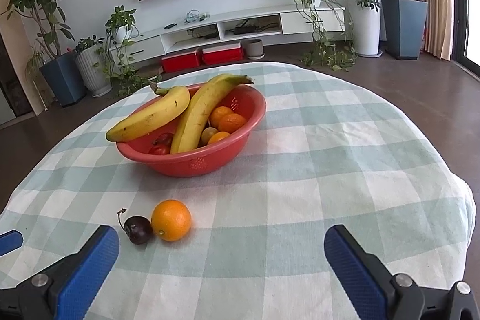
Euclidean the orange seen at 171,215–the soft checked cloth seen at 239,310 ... 4.0 inches
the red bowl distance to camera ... 13.6 inches
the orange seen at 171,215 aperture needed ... 1.5 inches
